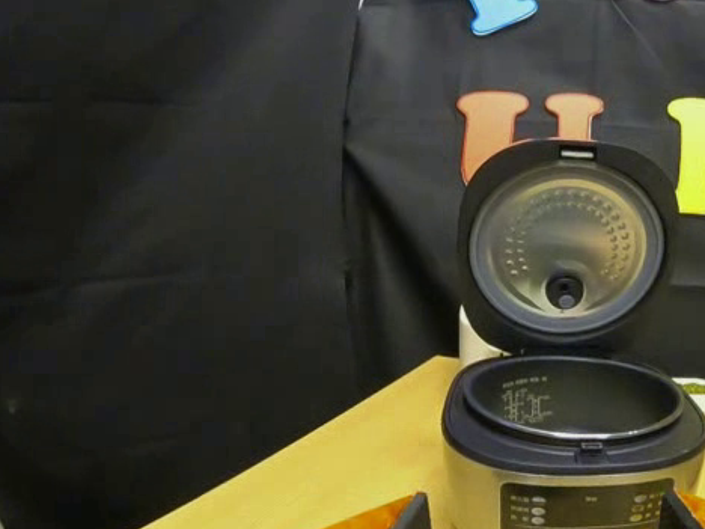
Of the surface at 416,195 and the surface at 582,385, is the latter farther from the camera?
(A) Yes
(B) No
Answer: B
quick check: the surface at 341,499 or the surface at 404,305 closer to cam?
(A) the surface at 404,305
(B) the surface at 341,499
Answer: B
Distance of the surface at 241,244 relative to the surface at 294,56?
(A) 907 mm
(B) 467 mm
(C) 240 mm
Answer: B
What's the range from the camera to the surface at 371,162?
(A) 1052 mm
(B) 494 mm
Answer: A
